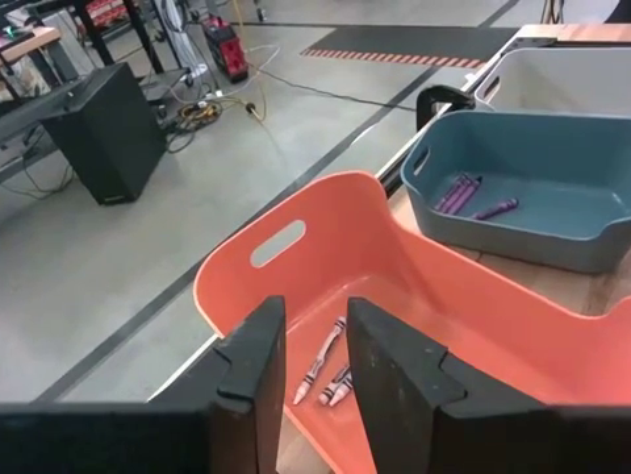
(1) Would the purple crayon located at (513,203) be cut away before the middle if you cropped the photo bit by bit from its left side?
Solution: No
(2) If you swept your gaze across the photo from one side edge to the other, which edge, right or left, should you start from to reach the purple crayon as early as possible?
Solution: Right
